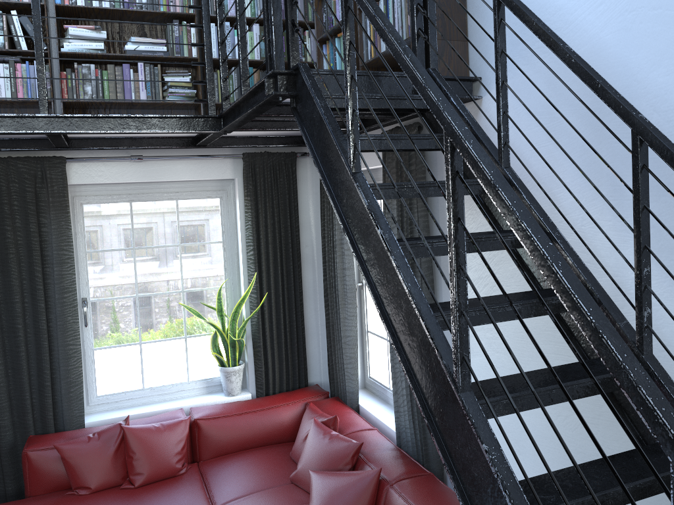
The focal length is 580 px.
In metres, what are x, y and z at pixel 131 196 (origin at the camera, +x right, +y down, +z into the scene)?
(-1.45, -0.23, 4.12)

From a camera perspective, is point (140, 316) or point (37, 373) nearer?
point (37, 373)

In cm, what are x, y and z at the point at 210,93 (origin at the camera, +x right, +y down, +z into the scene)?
(-71, -76, 327)

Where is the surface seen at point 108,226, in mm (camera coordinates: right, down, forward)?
(-1603, -18, 4100)

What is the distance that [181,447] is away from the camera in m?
3.65

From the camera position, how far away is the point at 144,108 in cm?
399

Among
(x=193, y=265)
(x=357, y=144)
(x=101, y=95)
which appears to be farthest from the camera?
(x=193, y=265)

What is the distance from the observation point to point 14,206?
3.67 metres

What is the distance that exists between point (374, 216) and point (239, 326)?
3009mm

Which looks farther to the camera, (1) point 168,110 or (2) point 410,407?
(1) point 168,110

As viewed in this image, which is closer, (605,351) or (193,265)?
(605,351)

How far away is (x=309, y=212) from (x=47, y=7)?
2.20 m

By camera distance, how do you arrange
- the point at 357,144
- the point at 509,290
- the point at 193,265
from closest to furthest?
the point at 357,144 → the point at 509,290 → the point at 193,265

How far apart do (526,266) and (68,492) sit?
9.92 ft

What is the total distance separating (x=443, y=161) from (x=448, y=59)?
20.3 inches

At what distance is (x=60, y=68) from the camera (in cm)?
362

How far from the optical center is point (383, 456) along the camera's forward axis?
3176mm

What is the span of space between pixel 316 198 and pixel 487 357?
3359 mm

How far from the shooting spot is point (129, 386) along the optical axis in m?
4.18

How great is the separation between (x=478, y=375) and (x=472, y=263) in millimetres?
527

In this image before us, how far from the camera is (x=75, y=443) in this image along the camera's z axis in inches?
136

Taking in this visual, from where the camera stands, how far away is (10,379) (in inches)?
146

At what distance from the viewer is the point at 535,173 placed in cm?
228
